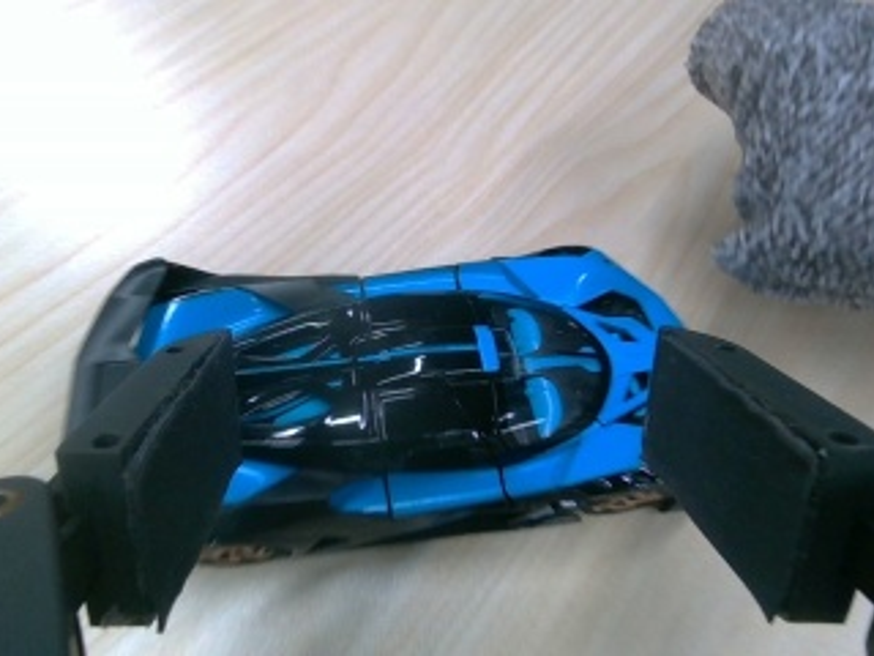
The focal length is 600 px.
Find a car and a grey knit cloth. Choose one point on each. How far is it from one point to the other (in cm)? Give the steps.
Car: at (443, 384), depth ≈ 13.3 cm
Grey knit cloth: at (834, 75), depth ≈ 12.1 cm
Gap across the image ≈ 10.2 cm
Depth gap = 13.3 − 12.1 = 1.2 cm
Total distance = √(gap across the image² + depth gap²) = √(10.2² + 1.2²) = 10.3 cm
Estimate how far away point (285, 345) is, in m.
0.137
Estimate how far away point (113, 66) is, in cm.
23.9
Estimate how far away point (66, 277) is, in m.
0.184
